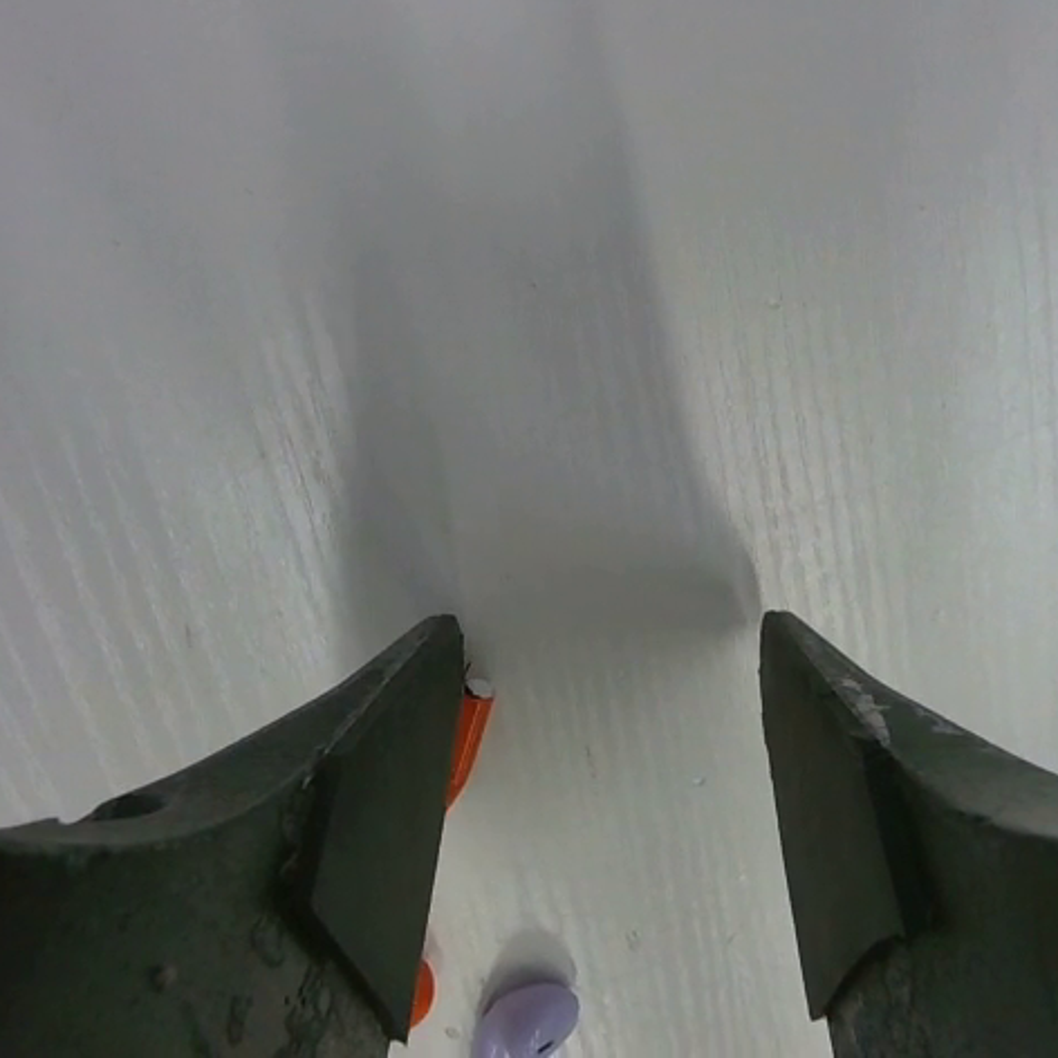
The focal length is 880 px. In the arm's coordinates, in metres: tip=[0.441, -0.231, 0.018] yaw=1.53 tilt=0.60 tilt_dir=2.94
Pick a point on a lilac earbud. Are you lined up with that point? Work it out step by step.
Lilac earbud: pixel (530, 1023)
Going straight down, the gripper lands at: (606, 627)
Gap right in the picture: about -0.016 m
Gap up in the picture: about -0.080 m
Picture right, in the arm's axes = (cos(yaw), sin(yaw)) = (cos(1.53), sin(1.53)) = (0.041, 0.999)
Picture up, in the arm's axes = (-sin(yaw), cos(yaw)) = (-0.999, 0.041)
Move = gap right * picture right + gap up * picture up = -0.016 * (0.041, 0.999) + (-0.080) * (-0.999, 0.041) = (0.079, -0.019) m
Target = tip + move = (0.441, -0.231) + (0.079, -0.019) = (0.520, -0.250) m
Distance to move = sqrt(0.079^2 + (-0.019)^2) = 0.081 m
Lined up (within 0.02 m)? 0.081 >= 0.02, so no
